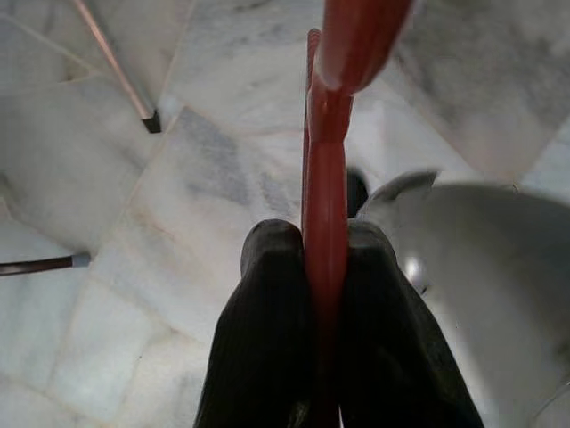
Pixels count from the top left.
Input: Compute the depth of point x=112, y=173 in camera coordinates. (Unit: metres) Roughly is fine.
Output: 0.63 m
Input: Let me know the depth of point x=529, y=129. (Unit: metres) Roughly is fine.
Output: 0.60 m
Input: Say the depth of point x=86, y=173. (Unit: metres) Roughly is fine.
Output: 0.63 m
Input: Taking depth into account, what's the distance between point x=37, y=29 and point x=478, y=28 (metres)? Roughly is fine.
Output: 0.73 m
